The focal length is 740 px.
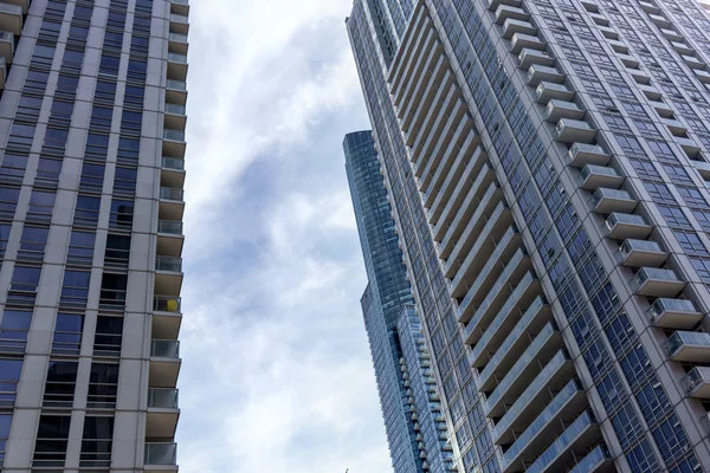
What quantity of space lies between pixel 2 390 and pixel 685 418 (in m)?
38.1

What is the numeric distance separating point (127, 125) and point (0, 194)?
10.2 metres

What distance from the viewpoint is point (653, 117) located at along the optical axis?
65625 millimetres

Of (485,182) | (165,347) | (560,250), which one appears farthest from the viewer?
(485,182)

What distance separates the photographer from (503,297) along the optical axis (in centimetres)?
6681

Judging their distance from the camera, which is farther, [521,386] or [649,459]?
[521,386]

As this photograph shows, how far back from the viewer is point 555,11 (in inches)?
3071

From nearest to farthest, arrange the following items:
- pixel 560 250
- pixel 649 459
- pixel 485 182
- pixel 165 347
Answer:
pixel 165 347
pixel 649 459
pixel 560 250
pixel 485 182

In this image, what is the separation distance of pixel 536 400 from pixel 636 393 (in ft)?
38.5

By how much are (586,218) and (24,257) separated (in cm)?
3919

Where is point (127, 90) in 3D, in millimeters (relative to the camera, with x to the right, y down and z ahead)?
(-15977, -10250, 51938)

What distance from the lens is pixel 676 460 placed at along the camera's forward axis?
148 feet

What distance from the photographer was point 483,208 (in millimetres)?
70938

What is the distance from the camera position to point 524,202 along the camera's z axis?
65562 millimetres

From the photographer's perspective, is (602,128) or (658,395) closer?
(658,395)

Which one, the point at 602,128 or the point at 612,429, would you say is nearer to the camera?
the point at 612,429

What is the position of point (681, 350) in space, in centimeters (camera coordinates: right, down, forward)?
(2058, 721, 4675)

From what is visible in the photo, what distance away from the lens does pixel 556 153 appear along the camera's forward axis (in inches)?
2413

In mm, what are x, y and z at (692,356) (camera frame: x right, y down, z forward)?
(21557, 7664, 47250)

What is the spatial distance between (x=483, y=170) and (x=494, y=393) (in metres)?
21.1

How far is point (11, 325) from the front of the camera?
36156 millimetres

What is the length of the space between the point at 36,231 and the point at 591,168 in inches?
1589

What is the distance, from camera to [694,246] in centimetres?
5388
